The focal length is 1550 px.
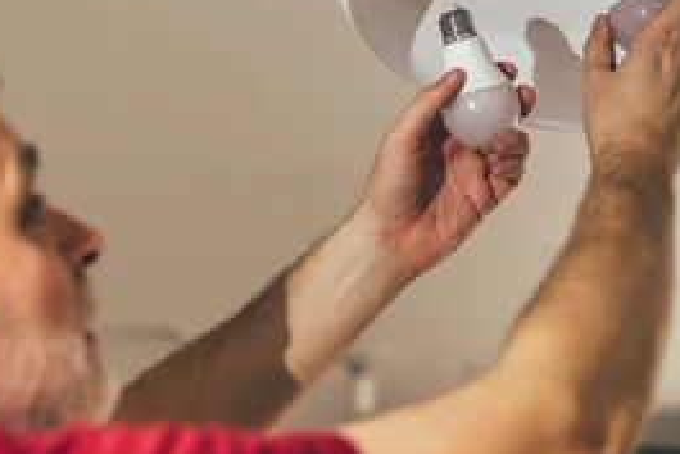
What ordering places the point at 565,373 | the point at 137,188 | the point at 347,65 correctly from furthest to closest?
the point at 137,188, the point at 347,65, the point at 565,373

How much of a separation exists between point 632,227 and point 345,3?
0.19m

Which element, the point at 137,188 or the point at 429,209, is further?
the point at 137,188

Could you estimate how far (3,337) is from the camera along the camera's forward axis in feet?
2.27

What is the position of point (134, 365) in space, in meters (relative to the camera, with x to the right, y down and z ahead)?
(-0.23, 0.16, 1.76)

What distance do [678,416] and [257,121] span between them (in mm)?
619

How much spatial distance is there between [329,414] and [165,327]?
0.23 meters

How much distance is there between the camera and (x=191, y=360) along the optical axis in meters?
0.95

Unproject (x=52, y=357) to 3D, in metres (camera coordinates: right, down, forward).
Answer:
(-0.13, 0.06, 0.71)

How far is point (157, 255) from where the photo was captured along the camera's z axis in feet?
5.18

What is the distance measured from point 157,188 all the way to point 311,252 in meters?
0.51

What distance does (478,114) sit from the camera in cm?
77

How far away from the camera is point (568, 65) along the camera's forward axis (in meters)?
0.86

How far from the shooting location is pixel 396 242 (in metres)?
0.93

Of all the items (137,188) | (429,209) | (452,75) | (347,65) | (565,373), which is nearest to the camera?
(565,373)

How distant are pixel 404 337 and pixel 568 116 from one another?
78cm

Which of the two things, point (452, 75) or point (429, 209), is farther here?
point (429, 209)

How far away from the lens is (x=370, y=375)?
1.72m

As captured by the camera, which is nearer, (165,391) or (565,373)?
(565,373)

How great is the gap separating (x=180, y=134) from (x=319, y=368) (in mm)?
441

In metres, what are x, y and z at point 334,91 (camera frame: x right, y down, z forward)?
(0.00, -0.11, 1.26)

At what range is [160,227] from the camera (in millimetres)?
1521

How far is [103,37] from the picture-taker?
3.99 feet
